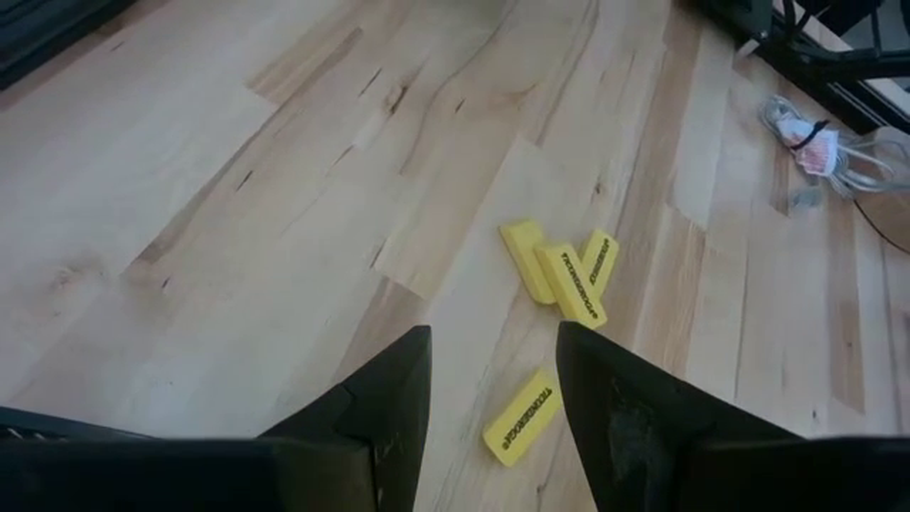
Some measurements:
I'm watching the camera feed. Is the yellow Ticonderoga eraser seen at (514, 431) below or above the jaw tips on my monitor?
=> below
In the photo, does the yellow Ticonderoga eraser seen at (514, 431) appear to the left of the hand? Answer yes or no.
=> no
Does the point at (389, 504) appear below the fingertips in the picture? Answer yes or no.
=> yes
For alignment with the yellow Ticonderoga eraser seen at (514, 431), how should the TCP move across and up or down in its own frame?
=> right: 18 mm; down: 109 mm
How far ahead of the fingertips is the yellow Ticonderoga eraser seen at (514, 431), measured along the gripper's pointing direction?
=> 97 mm
